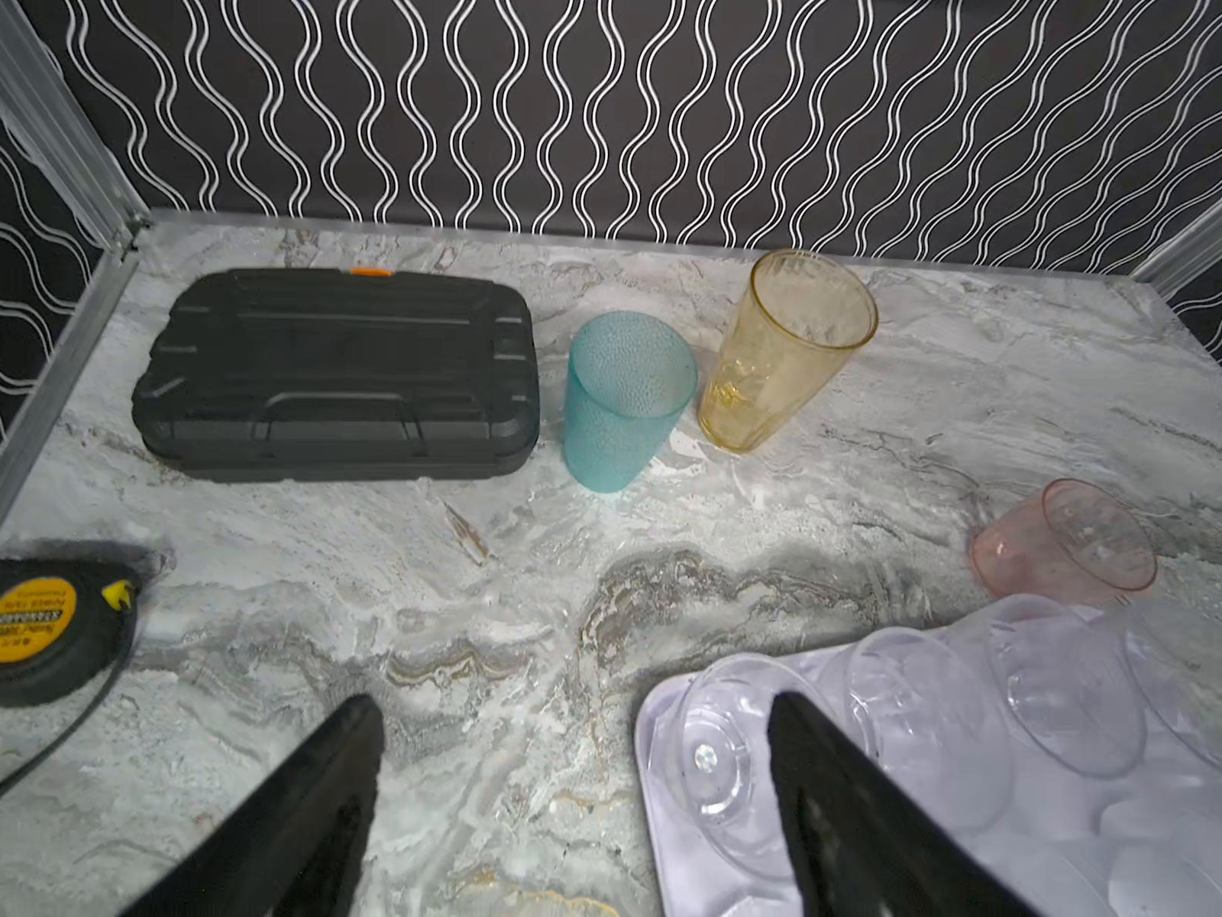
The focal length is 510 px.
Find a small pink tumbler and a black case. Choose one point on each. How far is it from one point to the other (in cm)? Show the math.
Small pink tumbler: pixel (1056, 558), depth ~ 33.1 cm
Black case: pixel (312, 374), depth ~ 33.1 cm
Gap in the image plane ~ 49.3 cm
Depth gap = 33.1 - 33.1 = 0.0 cm
Straight-line distance = sqrt(gap in the image plane**2 + depth gap**2) = sqrt(49.3**2 + 0.0**2) = 49.3 cm
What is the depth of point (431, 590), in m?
0.338
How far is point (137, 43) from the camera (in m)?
0.401
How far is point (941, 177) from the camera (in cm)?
55.1
